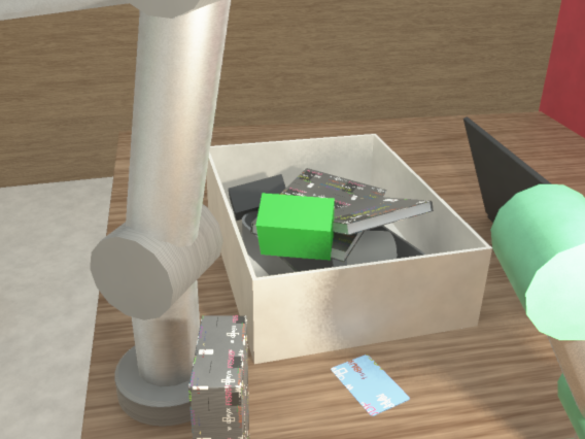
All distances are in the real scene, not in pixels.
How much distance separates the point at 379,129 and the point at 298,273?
0.828 metres

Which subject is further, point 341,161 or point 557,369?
point 341,161

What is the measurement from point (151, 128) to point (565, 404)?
0.437 meters

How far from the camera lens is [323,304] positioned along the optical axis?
2.434 feet

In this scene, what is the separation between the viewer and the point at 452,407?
697 mm

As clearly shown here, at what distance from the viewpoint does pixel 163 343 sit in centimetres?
64.8

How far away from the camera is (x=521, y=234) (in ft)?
1.461

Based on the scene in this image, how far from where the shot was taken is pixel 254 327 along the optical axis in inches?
28.80

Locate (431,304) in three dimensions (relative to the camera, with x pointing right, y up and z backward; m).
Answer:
(0.174, -0.107, -0.786)

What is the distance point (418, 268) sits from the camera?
753 mm

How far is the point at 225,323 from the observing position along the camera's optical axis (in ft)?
1.830

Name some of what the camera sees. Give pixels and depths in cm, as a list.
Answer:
- box [251,194]: 98.1 cm
- block [296,226]: 75.9 cm
- card [370,384]: 72.7 cm

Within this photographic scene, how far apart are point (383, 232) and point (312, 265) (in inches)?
4.72

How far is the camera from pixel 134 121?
1.773 feet

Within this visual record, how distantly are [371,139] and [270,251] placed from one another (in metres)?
0.386

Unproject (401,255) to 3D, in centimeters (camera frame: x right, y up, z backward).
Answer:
(16.2, -5.3, -93.3)
